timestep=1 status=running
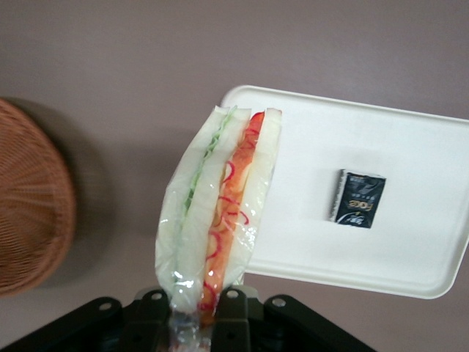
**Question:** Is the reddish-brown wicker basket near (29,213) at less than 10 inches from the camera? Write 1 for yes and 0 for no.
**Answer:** 0

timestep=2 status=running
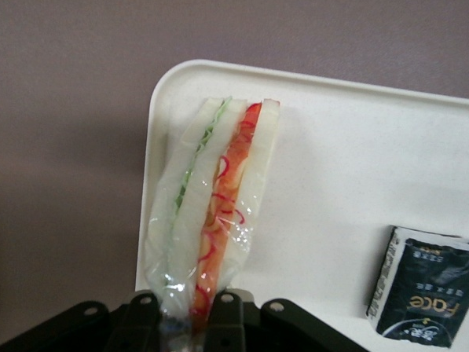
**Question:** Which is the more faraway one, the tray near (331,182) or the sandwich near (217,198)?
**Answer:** The tray

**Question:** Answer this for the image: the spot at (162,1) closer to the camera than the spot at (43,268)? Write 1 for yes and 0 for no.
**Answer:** 1

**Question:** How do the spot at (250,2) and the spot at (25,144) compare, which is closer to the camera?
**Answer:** The spot at (250,2)

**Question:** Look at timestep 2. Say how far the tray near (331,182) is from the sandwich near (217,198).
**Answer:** Approx. 4 inches

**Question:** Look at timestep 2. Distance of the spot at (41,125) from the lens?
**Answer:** Approx. 9 inches

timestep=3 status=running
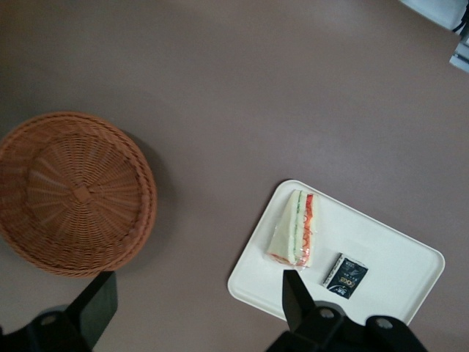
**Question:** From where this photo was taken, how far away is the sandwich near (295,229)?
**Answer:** Approx. 19 inches

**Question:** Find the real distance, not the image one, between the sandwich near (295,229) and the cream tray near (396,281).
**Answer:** Approx. 10 inches

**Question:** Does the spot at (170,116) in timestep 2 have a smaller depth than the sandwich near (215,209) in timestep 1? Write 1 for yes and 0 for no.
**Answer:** 0

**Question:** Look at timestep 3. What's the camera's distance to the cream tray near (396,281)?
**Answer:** Approx. 23 inches

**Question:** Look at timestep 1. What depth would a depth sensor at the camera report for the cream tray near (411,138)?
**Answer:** Approx. 15 inches

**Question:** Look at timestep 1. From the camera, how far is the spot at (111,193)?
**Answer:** Approx. 17 inches

